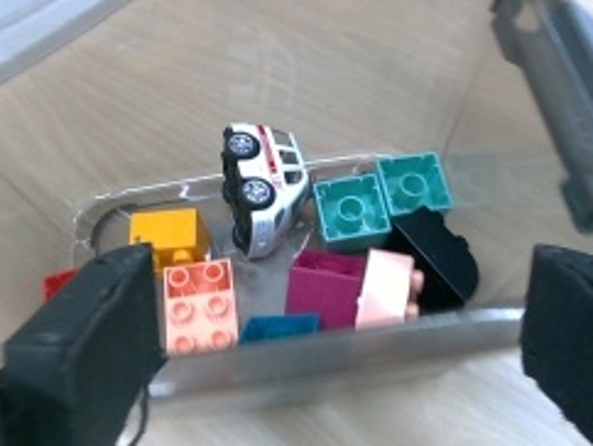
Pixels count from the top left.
<question>In the photo, is the toy car right or left of the box at pixel [395, 50]?
1. right
2. left</question>
<answer>2</answer>
<question>So the gripper opens to 10 millimeters. Is the magenta brick at pixel [324, 285] too wide for it?
1. No
2. Yes</question>
<answer>2</answer>
<question>In terms of width, is the square blue hard-plastic brick at pixel [349, 202] smaller than 20 millimeters?
1. Yes
2. No</question>
<answer>2</answer>
<question>What should the robot do to move the square blue hard-plastic brick at pixel [349, 202] to where the toy car at pixel [265, 185] is? Give the distances along the camera's left/right, up/down and forward/back.
1. 40 millimeters to the right, then 7 millimeters up, then 18 millimeters back
2. 40 millimeters to the left, then 7 millimeters up, then 18 millimeters back</question>
<answer>2</answer>
<question>Is the toy car down or up from the box at pixel [395, 50] as it appears in the image?
1. down
2. up</question>
<answer>1</answer>
<question>Ignoring horizontal offset, is the magenta brick at pixel [324, 285] down or up from the box at pixel [395, 50] in the frame?
1. up
2. down</question>
<answer>2</answer>
